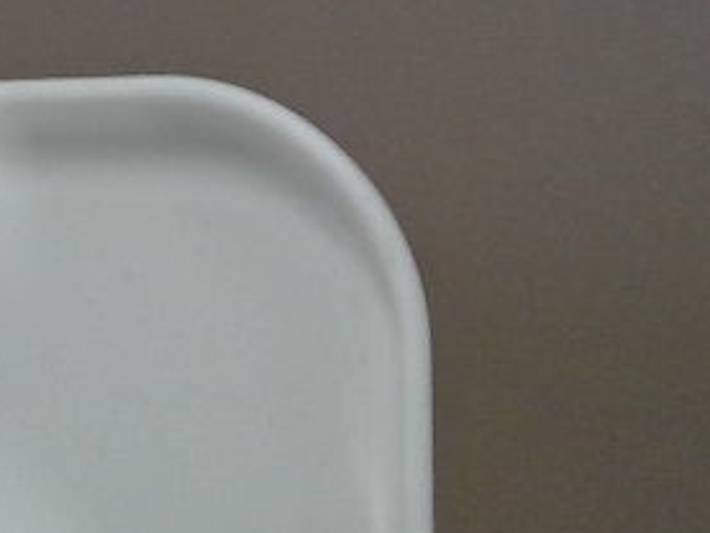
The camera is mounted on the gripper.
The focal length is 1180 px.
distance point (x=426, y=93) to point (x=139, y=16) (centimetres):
6
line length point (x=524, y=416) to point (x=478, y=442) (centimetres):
1
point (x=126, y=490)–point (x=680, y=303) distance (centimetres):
11
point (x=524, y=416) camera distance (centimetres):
23
